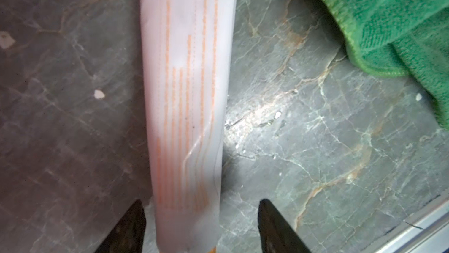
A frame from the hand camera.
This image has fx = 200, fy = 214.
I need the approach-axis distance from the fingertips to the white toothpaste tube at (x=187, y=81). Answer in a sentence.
The approach depth from the fingertips to the white toothpaste tube at (x=187, y=81) is about 1.2 cm.

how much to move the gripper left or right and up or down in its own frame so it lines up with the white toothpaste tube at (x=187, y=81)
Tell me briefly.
You'd move 0.6 cm left and 5.7 cm up.

